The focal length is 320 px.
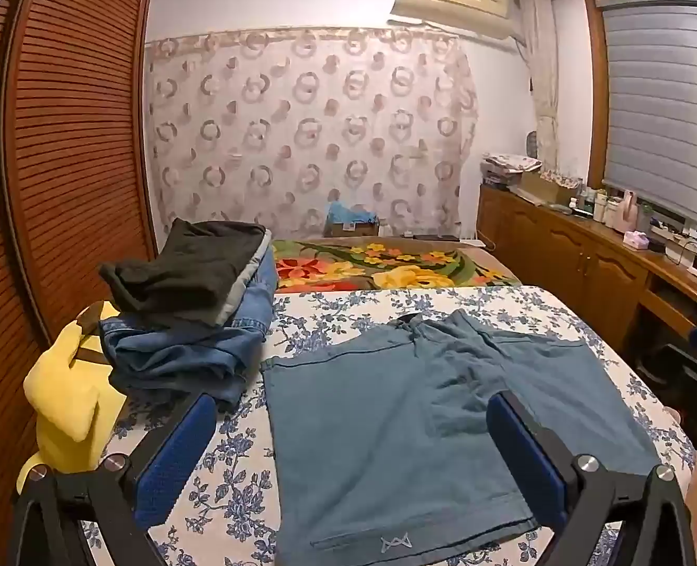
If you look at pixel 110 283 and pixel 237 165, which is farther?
pixel 237 165

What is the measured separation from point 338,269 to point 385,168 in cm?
114.8

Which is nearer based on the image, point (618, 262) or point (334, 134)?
point (618, 262)

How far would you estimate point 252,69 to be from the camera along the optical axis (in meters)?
1.73

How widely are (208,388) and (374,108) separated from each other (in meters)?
2.13

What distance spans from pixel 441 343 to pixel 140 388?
13.75 inches

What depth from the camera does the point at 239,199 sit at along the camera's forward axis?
6.808ft

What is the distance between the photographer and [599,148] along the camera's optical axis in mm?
1478

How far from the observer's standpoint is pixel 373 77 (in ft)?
6.10

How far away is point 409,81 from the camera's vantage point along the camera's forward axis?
188.5 centimetres

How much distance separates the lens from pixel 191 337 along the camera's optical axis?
277mm

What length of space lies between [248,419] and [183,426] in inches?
9.23

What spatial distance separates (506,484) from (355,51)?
7.608ft

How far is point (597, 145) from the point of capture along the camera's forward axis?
4.848 feet

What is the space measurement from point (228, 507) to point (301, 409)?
4.85 inches

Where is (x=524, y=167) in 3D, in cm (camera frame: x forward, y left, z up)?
(186.6, -117.4, 79.9)

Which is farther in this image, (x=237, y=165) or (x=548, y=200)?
(x=237, y=165)

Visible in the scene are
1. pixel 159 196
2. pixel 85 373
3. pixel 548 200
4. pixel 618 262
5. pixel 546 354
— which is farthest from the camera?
pixel 159 196

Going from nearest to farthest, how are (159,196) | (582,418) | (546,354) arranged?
(582,418) → (546,354) → (159,196)

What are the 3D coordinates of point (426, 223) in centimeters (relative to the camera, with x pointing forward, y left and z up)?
(229.8, -56.3, 44.1)

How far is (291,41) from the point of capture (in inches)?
66.12

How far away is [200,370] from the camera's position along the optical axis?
0.28m

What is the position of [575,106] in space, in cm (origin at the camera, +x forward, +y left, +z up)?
(155.1, -152.0, 123.4)
